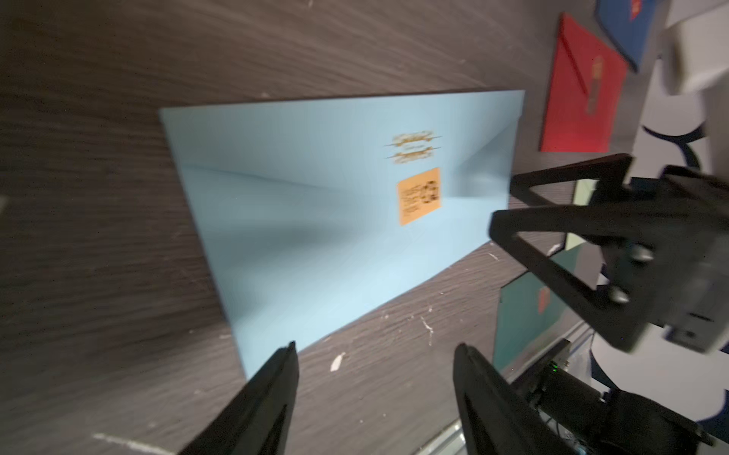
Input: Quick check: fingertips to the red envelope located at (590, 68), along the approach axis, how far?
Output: 25.2 cm
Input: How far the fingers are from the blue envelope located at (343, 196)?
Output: 7.0 cm
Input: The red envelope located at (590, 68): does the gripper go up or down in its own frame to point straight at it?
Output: up
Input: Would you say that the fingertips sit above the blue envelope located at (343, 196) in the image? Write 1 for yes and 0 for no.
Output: 0
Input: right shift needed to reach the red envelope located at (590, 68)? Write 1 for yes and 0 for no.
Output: 1
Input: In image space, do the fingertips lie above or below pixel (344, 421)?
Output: above
